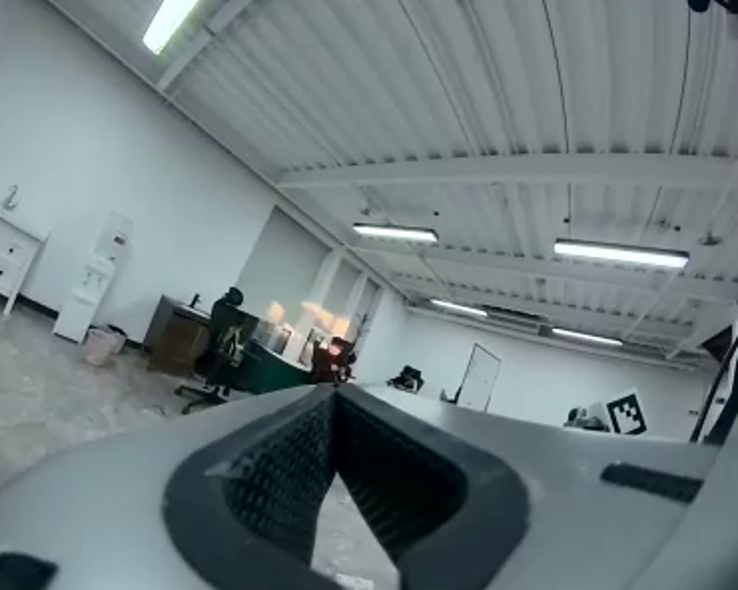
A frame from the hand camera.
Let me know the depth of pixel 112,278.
about 8.7 feet

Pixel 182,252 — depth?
about 10.6 feet

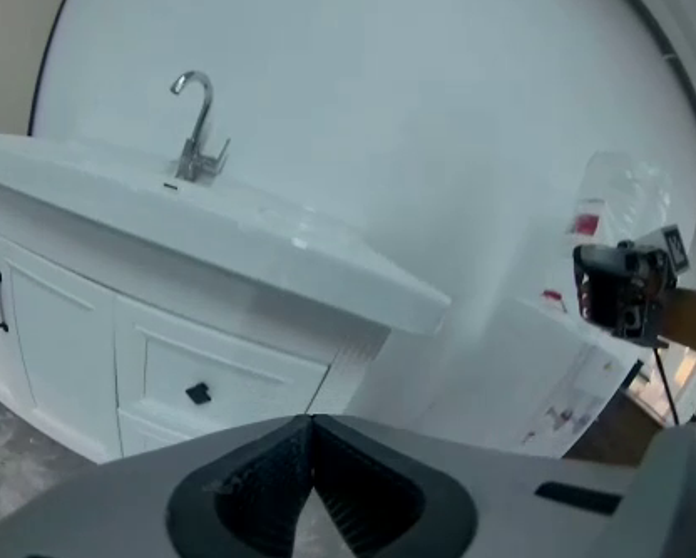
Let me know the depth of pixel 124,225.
about 0.6 feet

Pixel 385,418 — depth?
about 3.1 feet

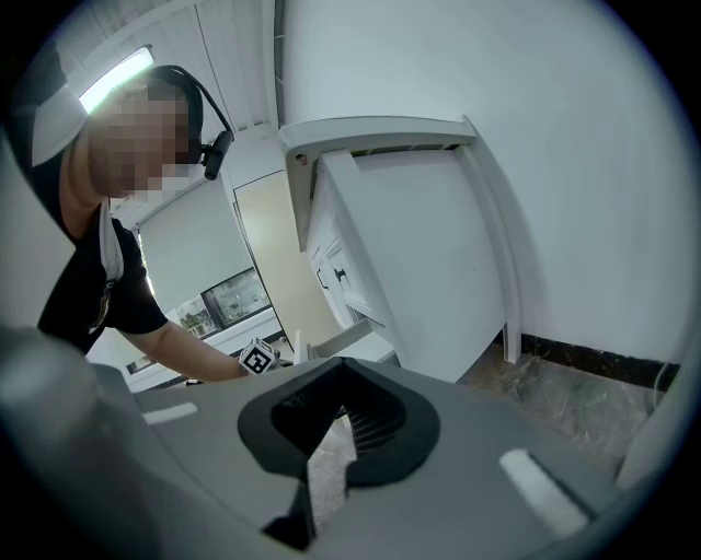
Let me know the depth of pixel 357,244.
about 0.9 feet

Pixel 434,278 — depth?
about 1.0 feet

